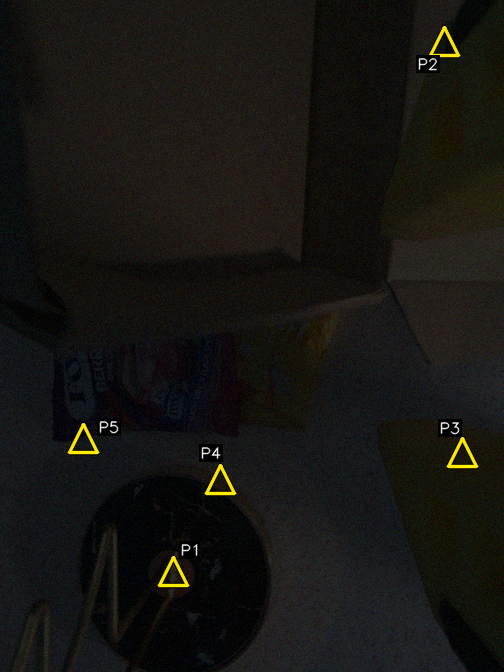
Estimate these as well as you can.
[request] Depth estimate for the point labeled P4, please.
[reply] I'd say 32.6 centimeters.
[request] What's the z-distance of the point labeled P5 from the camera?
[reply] Looks like 34.9 centimeters.
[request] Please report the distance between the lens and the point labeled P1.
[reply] About 30.9 centimeters.
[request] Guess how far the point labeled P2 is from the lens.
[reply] Around 6.3 centimeters.
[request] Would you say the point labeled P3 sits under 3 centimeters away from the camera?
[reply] no
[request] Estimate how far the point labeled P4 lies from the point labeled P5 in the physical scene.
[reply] Straight line: 12.5 centimeters.
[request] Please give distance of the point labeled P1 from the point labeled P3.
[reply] Estimated: 30.1 centimeters.
